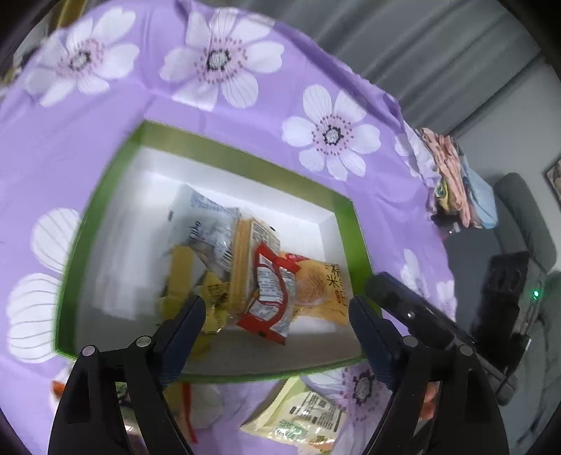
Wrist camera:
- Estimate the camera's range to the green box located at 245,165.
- 215 mm.
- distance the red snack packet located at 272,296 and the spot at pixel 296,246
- 118 mm.
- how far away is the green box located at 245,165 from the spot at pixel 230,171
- 18 mm.
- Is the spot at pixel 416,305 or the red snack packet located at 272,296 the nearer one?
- The spot at pixel 416,305.
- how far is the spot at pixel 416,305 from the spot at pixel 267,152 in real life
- 324 mm.
